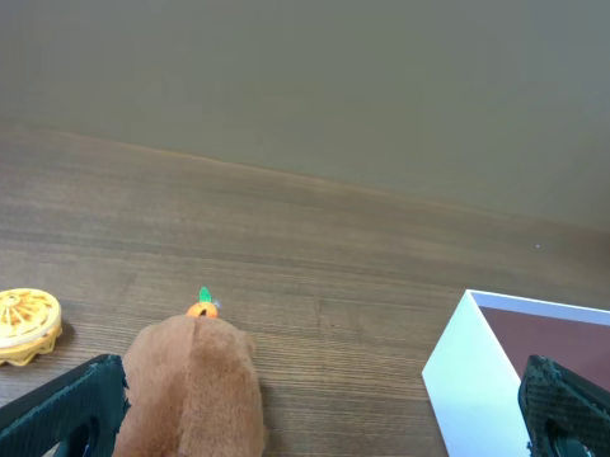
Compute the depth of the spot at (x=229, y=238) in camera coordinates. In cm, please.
Roughly 43.8 cm.
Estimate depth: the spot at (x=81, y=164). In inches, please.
It's 19.7 in away.
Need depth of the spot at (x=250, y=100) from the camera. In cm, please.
56.1 cm or so.
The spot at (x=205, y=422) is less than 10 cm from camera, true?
no
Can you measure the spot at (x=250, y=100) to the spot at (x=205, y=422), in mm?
Looks like 458 mm.
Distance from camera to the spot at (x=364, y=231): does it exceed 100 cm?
no
